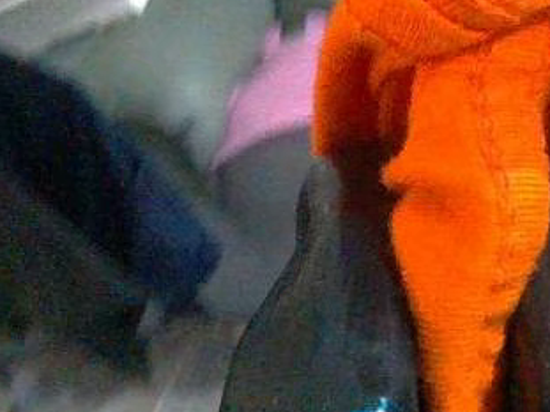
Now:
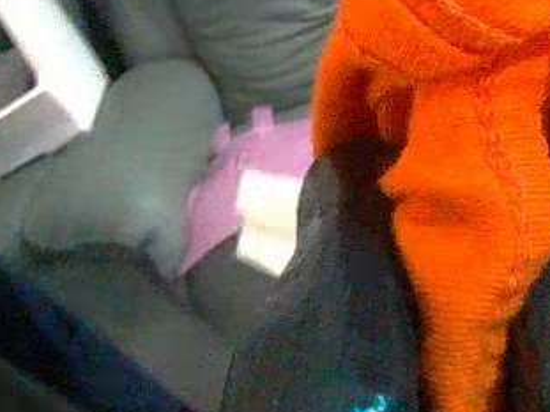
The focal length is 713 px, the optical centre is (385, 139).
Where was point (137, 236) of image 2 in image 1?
[175, 125]
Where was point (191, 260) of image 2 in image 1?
[226, 158]
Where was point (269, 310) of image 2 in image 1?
on the gripper
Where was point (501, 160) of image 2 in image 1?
moved
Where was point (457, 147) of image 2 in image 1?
moved
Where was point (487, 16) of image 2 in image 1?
moved
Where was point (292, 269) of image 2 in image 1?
on the gripper
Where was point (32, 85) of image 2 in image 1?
out of view
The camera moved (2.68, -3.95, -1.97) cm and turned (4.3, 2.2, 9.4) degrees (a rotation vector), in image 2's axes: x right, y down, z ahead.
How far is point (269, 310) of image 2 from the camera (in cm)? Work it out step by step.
In image 1: it moves with the camera, so can't triangulate
Estimated depth ≈ 6.5 cm
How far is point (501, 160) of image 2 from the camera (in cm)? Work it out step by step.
In image 1: it moved, so can't triangulate
Estimated depth ≈ 6.3 cm
